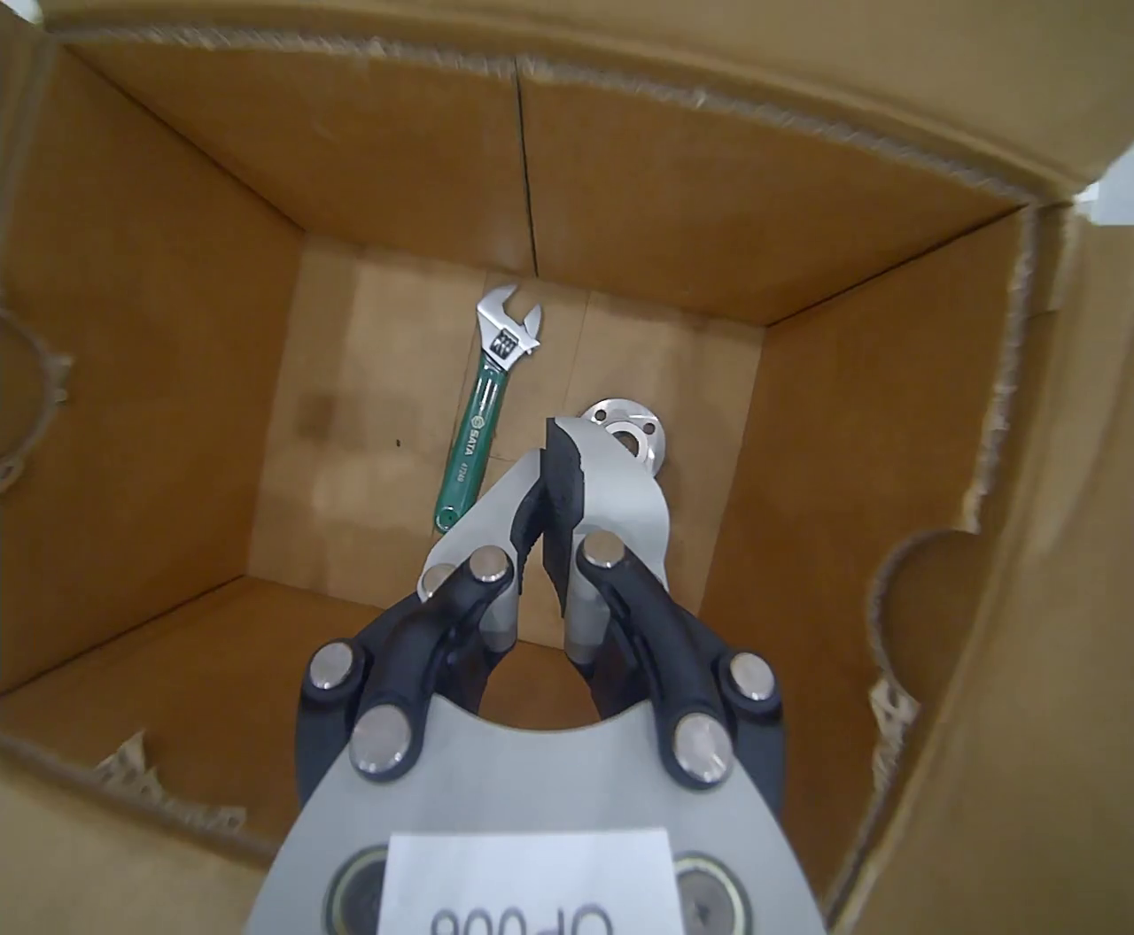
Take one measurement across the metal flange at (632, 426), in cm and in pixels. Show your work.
Physical size ≈ 5.2 cm
Endpoints: (601, 400), (665, 454)
Size in the image = √((665 − 601)² + (454 − 400)²) = 84 px
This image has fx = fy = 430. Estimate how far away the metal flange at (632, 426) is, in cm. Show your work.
Depth = focal length × physical size ÷ size in the image = 430 × 5.2 ÷ 84 = 26.6 cm
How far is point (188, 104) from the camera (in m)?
0.141
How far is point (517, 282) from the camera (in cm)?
26.5
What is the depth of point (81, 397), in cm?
15.4
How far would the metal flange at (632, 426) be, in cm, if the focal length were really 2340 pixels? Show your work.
Depth = focal length × physical size ÷ size in the image = 2340 × 5.2 ÷ 84 = 144.9 cm
